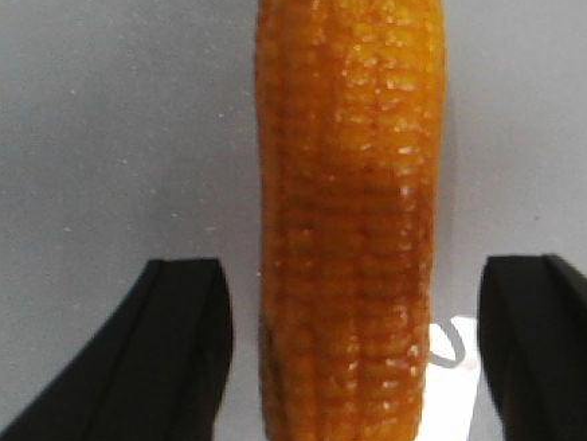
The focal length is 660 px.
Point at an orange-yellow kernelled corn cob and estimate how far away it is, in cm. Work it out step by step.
Pixel: (349, 34)
Edge pixels: (262, 195), (434, 195)
Span in pixels = 434 - 262 = 172 px
Physical span ≈ 3.6 cm
Depth = focal length * physical span / span in pixels = 660 * 3.6 / 172 = 13.8 cm
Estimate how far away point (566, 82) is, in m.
0.180
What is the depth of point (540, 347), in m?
0.091
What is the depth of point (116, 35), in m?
0.174
